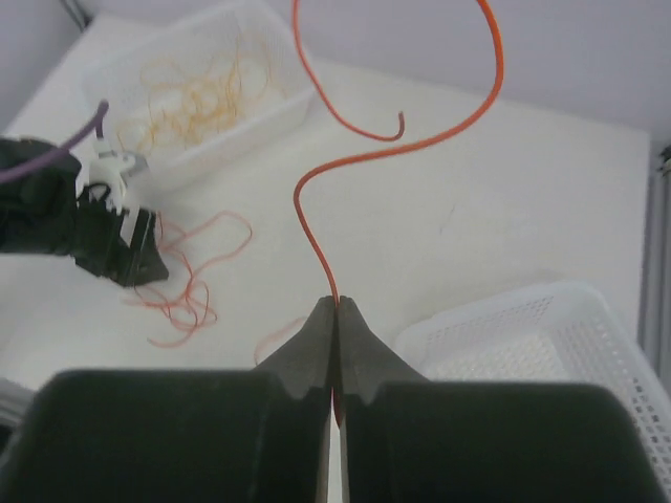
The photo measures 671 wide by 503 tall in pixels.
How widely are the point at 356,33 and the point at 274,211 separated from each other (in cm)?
35.0

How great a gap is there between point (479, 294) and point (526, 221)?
5.99 inches

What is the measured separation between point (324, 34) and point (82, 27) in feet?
1.884

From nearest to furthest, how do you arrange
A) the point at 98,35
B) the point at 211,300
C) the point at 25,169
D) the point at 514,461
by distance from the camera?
the point at 514,461 → the point at 25,169 → the point at 211,300 → the point at 98,35

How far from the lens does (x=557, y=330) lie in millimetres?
561

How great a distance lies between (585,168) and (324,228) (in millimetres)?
455

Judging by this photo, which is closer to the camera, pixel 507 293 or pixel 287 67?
pixel 507 293

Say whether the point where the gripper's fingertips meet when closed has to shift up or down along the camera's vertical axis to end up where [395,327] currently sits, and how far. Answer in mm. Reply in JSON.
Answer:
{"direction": "down", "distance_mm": 95}

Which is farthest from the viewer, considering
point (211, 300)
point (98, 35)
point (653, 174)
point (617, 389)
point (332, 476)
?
point (98, 35)

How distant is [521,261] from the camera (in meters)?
0.635

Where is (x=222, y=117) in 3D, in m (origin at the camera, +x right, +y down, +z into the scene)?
(-0.215, -0.234, 0.735)

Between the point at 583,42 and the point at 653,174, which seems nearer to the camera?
the point at 583,42

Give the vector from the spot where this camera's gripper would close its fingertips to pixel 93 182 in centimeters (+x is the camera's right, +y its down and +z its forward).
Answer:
(-28.2, -9.2, 31.4)

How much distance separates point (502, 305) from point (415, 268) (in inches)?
6.04

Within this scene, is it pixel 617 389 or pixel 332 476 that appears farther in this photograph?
pixel 617 389

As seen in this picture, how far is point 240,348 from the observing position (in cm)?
58.0

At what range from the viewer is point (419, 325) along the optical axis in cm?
50.0

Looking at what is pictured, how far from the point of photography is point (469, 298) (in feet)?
2.006

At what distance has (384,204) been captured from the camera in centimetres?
67.3

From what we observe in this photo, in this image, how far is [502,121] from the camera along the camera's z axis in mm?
739

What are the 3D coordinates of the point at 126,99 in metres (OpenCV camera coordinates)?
(-0.384, -0.264, 0.723)

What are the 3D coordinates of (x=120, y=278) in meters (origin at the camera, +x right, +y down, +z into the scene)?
(-0.270, 0.036, 0.493)

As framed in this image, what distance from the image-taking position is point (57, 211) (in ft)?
1.354

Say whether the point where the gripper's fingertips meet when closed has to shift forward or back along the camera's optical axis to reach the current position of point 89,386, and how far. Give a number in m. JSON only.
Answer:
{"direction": "back", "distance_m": 0.115}

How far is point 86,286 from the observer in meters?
0.620

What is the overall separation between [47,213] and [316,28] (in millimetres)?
556

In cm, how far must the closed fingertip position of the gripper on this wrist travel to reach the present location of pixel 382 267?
48.4
